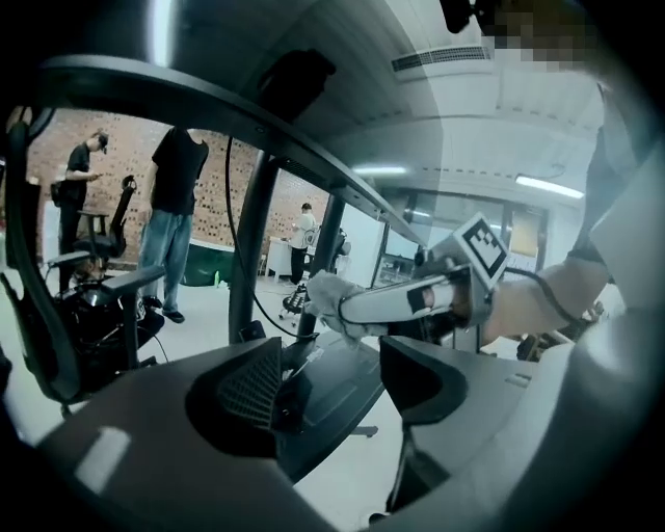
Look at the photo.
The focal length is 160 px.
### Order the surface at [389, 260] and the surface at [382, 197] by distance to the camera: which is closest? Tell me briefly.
The surface at [382, 197], it seems.

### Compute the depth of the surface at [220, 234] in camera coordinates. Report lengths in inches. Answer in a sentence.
I'd say 91.8 inches.

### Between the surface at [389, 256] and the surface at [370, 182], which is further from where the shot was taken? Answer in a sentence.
The surface at [389, 256] is deeper.

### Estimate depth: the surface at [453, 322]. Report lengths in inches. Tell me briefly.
4.8 inches, roughly.

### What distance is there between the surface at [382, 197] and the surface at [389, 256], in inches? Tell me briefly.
143.4 inches

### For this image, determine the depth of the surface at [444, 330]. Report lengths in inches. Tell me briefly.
5.1 inches from the camera.

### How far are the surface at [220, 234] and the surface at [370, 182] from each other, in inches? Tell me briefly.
Approximately 114.3 inches.

